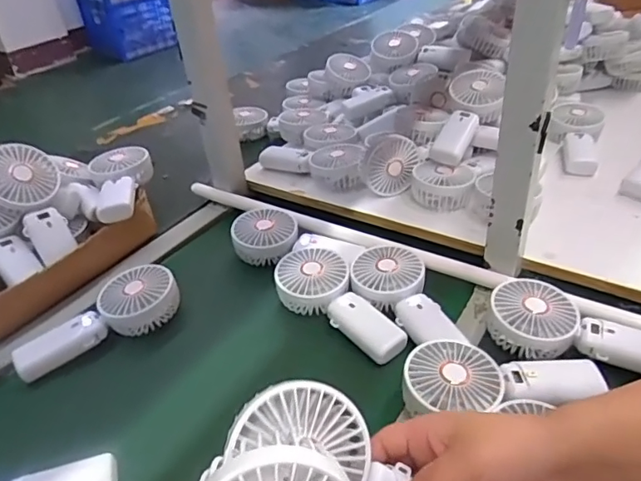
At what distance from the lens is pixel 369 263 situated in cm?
62.2

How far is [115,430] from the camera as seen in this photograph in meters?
0.562

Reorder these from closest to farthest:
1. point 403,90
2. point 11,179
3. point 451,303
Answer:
point 451,303 < point 11,179 < point 403,90

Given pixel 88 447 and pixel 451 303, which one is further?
pixel 451 303

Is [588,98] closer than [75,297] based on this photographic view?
No

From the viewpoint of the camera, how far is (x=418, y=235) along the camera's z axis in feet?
2.290

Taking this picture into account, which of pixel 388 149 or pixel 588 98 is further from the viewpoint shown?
pixel 588 98

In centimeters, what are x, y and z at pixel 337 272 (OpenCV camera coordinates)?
(2.0, 3.8, 62.3)

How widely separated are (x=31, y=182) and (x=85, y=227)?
0.303 feet

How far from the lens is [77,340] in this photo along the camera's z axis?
591 mm

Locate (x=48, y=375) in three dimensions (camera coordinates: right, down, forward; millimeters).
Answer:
(-293, 146, 584)

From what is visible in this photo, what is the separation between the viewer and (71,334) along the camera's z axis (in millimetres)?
592

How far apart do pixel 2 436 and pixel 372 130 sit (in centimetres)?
63.7

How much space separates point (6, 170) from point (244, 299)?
1.107 feet

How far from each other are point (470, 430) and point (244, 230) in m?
0.436

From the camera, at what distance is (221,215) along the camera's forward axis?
808mm

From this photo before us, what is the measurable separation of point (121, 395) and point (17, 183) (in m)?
0.306

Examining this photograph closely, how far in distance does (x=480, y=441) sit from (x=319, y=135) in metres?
0.618

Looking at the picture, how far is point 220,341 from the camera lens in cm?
63.4

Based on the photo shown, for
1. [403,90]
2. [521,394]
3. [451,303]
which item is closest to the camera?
[521,394]

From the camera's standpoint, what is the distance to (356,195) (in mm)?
747

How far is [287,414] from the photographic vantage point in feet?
1.062

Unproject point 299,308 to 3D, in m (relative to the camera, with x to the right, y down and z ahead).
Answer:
(-0.024, 0.079, 0.618)
